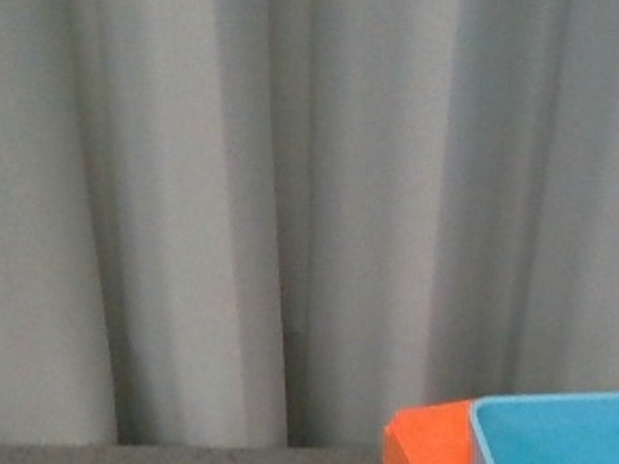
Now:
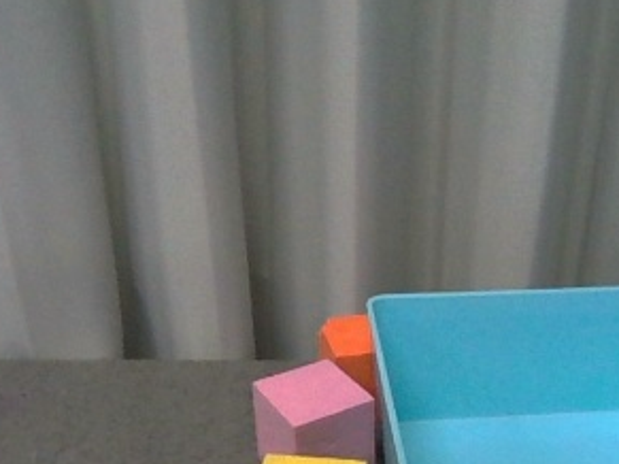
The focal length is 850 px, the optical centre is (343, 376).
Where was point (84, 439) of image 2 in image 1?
out of view
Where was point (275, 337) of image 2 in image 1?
[313, 415]
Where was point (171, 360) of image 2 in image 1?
[180, 448]
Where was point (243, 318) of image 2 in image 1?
[276, 393]
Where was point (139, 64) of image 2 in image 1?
[145, 60]
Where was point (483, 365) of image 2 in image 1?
out of view
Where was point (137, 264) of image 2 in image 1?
[136, 323]
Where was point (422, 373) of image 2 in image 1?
out of view
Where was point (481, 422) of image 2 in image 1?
out of view
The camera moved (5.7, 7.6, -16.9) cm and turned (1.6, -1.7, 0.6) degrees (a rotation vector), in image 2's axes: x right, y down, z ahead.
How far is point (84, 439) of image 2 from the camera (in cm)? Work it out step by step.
In image 1: out of view, so can't triangulate
Depth by eye ≈ 61.8 cm
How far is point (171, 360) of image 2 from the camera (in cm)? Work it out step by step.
In image 1: (180, 448)
Lens distortion: small
With the camera's turn undone = (180, 448) rotated by (-1.6, 1.7, -0.6) degrees = (206, 473)
Parallax in y = 473 - 360 = 113 px
Pixels from centre = 473 - 376 = 97 px
Depth = (focal length * move down - pixels from centre * move ahead) / parallax = (850 * 7.6 - 97 * (-16.9)) / 113 = (6460 - (-1639.3)) / 113 = 8099.3 / 113 = 71.7 cm
